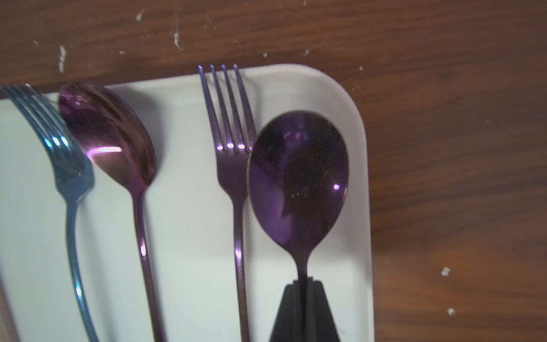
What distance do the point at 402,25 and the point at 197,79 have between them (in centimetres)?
10.2

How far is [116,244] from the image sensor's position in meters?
0.150

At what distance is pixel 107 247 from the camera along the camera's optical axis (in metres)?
0.151

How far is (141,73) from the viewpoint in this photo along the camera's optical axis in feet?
0.425

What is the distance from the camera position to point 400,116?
0.357 feet

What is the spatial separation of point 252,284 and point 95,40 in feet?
0.515

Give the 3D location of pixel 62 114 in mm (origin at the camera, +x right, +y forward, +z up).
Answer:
(-96, 111, 24)

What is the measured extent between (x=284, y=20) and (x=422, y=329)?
17.8 centimetres

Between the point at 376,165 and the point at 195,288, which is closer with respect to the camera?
the point at 376,165

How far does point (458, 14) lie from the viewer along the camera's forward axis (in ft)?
0.316

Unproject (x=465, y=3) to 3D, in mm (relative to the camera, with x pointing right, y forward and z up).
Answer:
(88, 95, 71)

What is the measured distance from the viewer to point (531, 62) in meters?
0.094

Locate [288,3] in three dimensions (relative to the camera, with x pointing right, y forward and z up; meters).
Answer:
(0.008, 0.109, 0.077)

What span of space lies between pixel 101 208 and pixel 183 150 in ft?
0.216

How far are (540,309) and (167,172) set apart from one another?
219 millimetres

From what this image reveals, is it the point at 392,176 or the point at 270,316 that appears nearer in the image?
the point at 392,176

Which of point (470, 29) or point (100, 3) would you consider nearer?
point (470, 29)

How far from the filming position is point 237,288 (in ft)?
0.448

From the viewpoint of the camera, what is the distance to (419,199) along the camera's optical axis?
115mm

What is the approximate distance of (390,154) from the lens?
11.3 centimetres

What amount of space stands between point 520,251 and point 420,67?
0.105 meters
